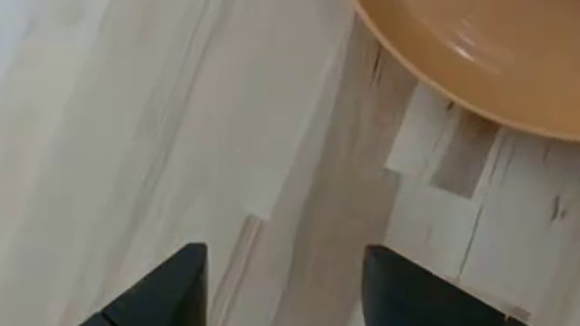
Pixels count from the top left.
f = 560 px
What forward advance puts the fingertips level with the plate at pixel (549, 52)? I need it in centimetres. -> 17
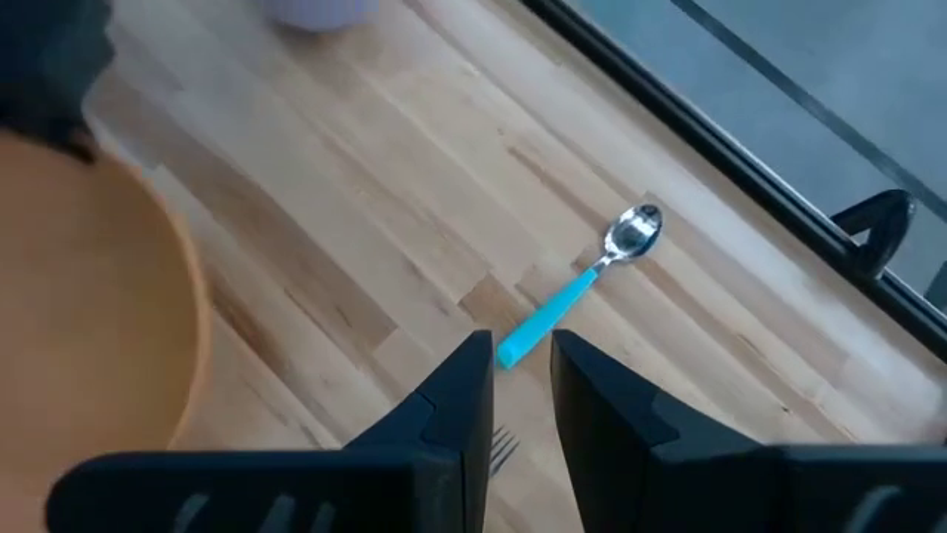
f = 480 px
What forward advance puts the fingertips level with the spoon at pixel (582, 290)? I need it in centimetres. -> 27
